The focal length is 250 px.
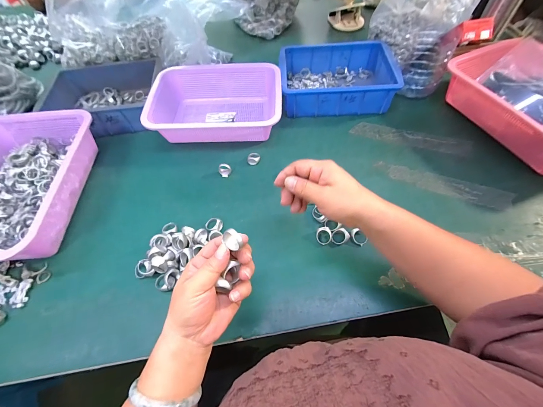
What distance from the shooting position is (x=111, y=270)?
15.11 inches

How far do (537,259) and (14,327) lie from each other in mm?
768

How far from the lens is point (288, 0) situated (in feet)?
2.292

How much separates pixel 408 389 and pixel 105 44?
803 millimetres

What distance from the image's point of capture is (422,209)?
1.354 feet

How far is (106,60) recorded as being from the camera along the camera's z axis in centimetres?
57.4

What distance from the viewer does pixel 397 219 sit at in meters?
0.263

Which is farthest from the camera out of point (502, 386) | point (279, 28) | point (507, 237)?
point (279, 28)

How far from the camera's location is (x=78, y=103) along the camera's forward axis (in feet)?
1.943

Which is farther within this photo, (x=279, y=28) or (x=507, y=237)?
(x=279, y=28)

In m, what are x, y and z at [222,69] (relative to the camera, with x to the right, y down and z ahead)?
(-0.109, -0.303, 0.553)

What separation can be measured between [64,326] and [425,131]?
717mm

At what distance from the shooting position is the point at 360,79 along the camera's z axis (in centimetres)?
59.4

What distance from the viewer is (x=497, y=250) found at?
37.5 cm

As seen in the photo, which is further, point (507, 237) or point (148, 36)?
point (148, 36)

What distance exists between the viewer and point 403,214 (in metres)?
0.269

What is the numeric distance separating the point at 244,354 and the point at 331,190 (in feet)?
1.614

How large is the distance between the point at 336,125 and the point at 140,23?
51.6cm

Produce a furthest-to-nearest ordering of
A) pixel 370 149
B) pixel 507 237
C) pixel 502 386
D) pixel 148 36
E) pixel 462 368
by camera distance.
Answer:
pixel 148 36
pixel 370 149
pixel 507 237
pixel 462 368
pixel 502 386

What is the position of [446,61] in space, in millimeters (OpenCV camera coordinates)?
(354, -288, 496)

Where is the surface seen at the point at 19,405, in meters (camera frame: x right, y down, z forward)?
(-0.742, 0.594, 0.722)

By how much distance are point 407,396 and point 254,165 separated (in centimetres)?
39.2

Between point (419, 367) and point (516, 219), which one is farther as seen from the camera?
point (516, 219)
